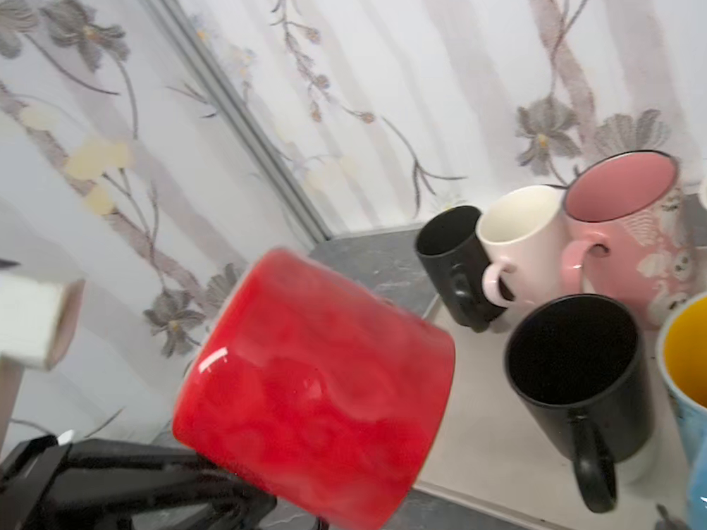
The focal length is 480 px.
If the red mug located at (316, 387) slid into the dark handle located at (593, 464), which way would the dark handle located at (593, 464) get knocked from the camera's view, left or right? right
If crop_x is updated from the dark handle located at (593, 464)'s center x to the red mug located at (316, 387)'s center x, does the crop move toward the left or right? left
Which of the black mug located at (574, 349) or the red mug located at (316, 387) could the wrist camera touch with a longer straight move? the black mug
